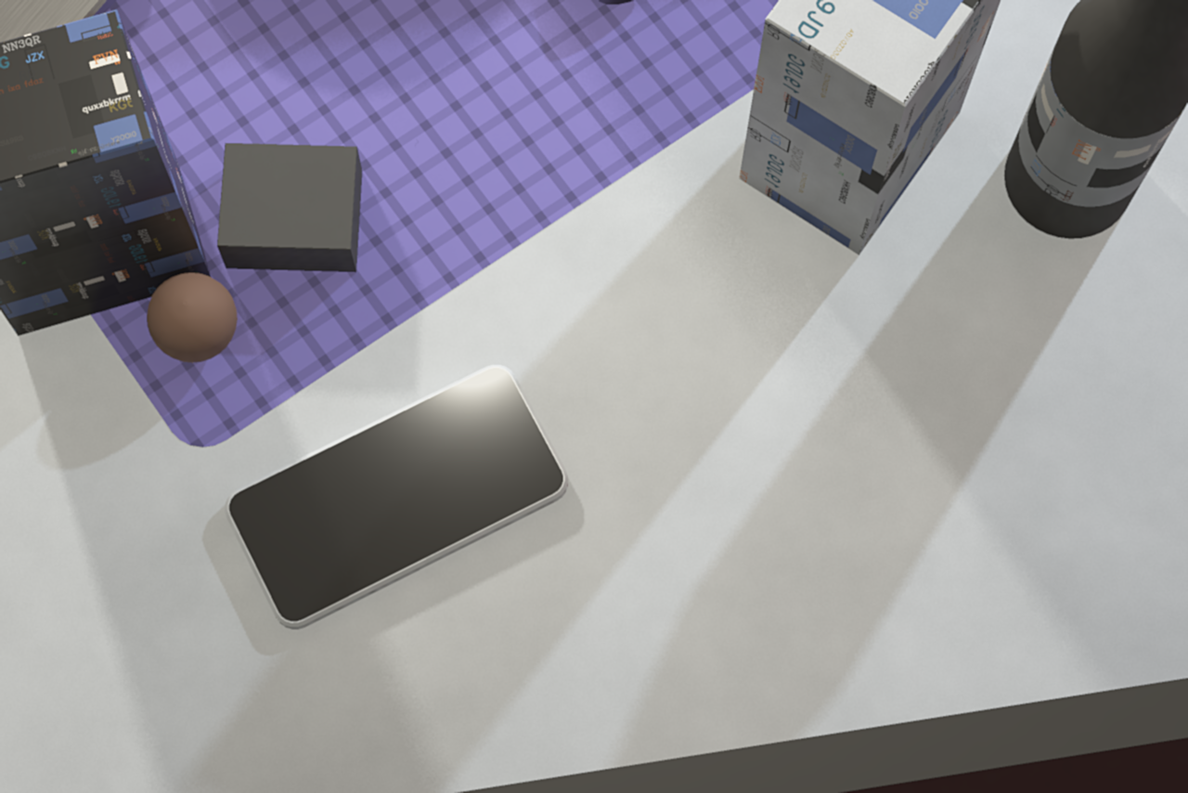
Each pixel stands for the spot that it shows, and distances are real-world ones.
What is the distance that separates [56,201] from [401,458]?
19.4cm

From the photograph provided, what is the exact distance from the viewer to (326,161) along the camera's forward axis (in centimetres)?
109.6

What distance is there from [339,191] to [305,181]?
0.02 meters

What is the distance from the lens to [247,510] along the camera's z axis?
1070 millimetres

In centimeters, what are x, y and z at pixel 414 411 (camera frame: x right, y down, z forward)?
(-8.0, 0.7, 108.4)

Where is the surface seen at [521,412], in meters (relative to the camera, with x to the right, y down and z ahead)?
(-0.032, 0.007, 1.084)

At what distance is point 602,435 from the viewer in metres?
1.09

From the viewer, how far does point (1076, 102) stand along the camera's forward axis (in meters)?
1.00

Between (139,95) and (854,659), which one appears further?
(854,659)

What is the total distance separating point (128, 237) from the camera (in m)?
1.04

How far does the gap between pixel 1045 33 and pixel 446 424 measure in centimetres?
34.1

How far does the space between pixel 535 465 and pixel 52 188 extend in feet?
0.81

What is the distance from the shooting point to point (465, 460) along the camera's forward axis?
3.535 ft

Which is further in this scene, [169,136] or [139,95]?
[169,136]

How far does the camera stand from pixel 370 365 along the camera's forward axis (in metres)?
1.10

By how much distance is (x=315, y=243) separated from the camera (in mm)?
1084

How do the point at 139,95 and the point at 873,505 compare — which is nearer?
the point at 139,95

